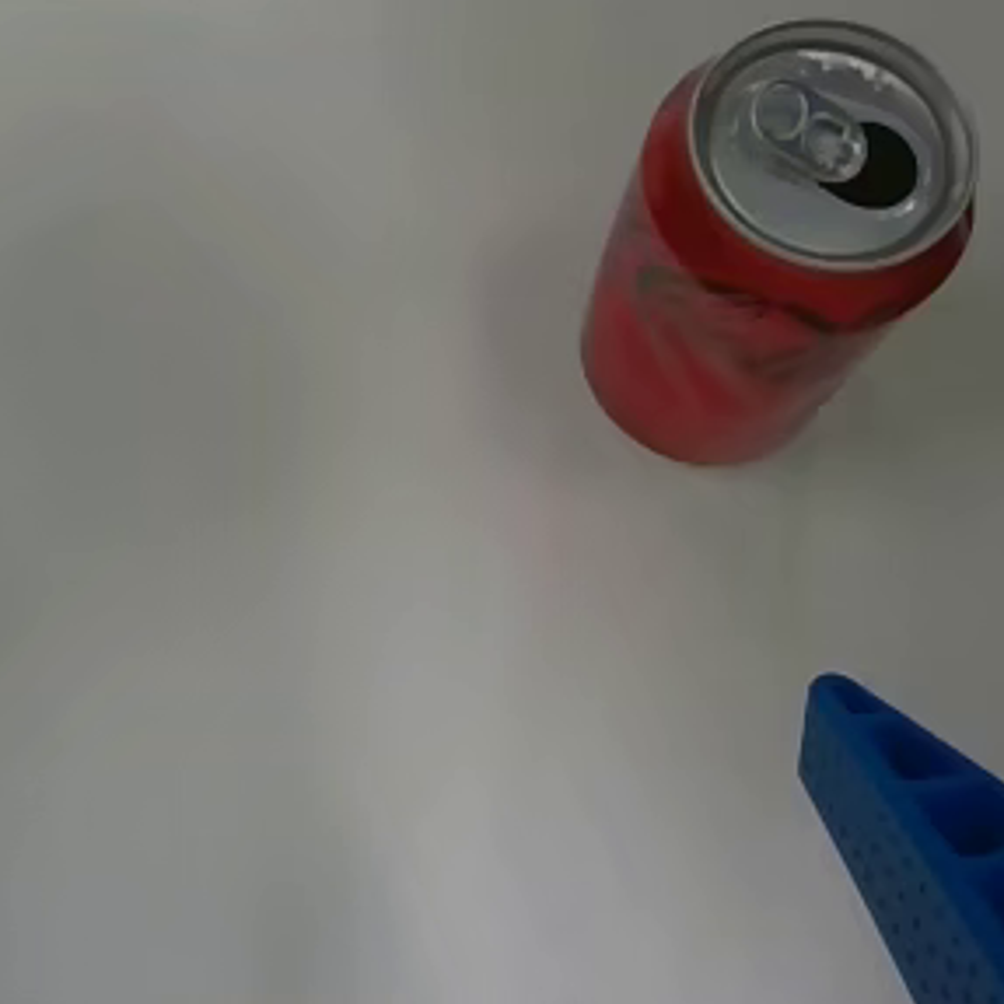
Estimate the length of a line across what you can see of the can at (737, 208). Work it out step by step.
Actual span ~ 6.0 cm
Edge pixels: (652, 125), (872, 340)
Apparent span = sqrt((872 - 652)**2 + (340 - 125)**2) = 308 px
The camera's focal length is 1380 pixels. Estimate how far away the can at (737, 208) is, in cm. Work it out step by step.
Distance = focal length * actual span / apparent span = 1380 * 6.0 / 308 = 26.9 cm
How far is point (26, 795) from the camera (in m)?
0.34
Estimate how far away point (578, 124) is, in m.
0.41
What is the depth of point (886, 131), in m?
0.27
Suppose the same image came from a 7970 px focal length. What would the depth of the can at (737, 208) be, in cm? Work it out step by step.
Distance = focal length * actual span / apparent span = 7970 * 6.0 / 308 = 155.3 cm
